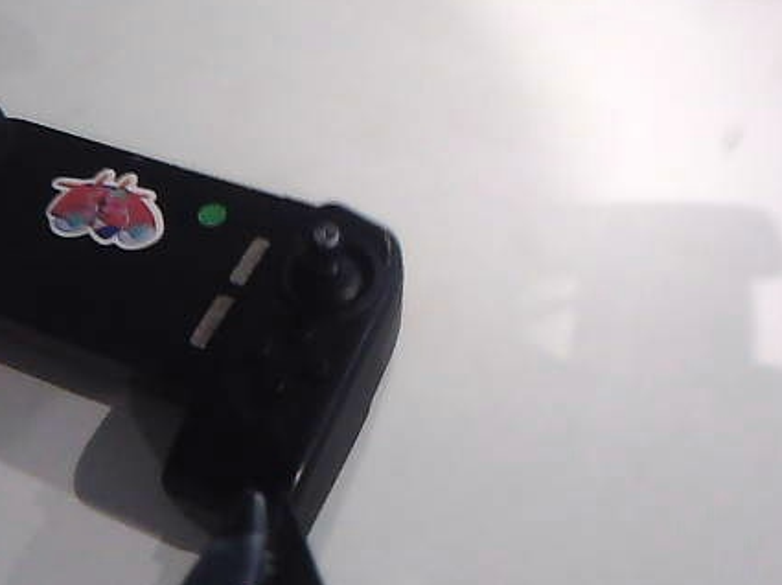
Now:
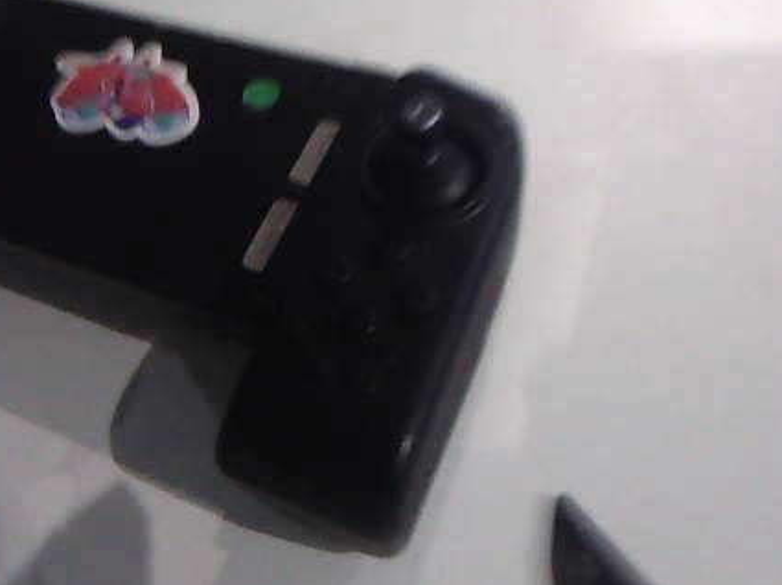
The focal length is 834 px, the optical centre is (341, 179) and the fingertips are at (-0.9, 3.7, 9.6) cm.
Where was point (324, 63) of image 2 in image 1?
[262, 194]
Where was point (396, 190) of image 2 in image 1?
[305, 290]
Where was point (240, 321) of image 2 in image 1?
[185, 382]
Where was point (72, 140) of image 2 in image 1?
[62, 242]
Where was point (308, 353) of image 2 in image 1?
[234, 405]
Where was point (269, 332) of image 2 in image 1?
[207, 389]
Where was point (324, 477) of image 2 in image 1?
[240, 493]
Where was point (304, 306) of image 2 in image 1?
[234, 371]
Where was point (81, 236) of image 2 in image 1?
[66, 316]
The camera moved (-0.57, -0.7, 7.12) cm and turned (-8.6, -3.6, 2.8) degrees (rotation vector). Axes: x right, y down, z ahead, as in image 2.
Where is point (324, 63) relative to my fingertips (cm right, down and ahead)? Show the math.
Match in image 1: (262, 194)
Lens distortion: small
Without the rotation = (262, 194) rotated by (8.6, 3.6, -2.8) degrees = (312, 71)
Disparity in x = 312 - 324 = -12 px
Pixels from centre = 312 - 341 = -29 px
Depth = (focal length × move right - pixels from centre × move ahead) / disparity = (834 × (-0.57) - (-29) × 7.12) / (-12) = (-475.38 - (-206.48)) / (-12) = -268.9 / (-12) = 22.4 cm
Right of the camera = (x - centre x) × depth / focal length = (324 - 341) × 22.4 / 834 = -0.5 cm
Down from the camera = (y - centre y) × depth / focal length = (63 - 179) × 22.4 / 834 = -3.1 cm
Offset = (right, down, depth) - fingertips = (-0.5, -3.1, 22.4) - (-0.9, 3.7, 9.6) = (0.4, -6.8, 12.8) cm
Between the fingers? no
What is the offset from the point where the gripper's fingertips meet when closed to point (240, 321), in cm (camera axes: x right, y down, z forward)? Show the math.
Match in image 1: (185, 382)
Lens distortion: small
Without the rotation = (185, 382) rotated by (8.6, 3.6, -2.8) degrees = (249, 258)
Disparity in y = 258 - 321 = -63 px
Pixels from centre = 258 - 179 = 79 px
Depth = (focal length × move down - pixels from centre × move ahead) / disparity = (834 × (-0.7) - 79 × 7.12) / (-63) = (-583.8 - 562.48) / (-63) = -1146.28 / (-63) = 18.2 cm
Right of the camera = (x - centre x) × depth / focal length = (240 - 341) × 18.2 / 834 = -2.2 cm
Down from the camera = (y - centre y) × depth / focal length = (321 - 179) × 18.2 / 834 = 3.1 cm
Offset = (right, down, depth) - fingertips = (-2.2, 3.1, 18.2) - (-0.9, 3.7, 9.6) = (-1.3, -0.6, 8.6) cm
Between the fingers? no
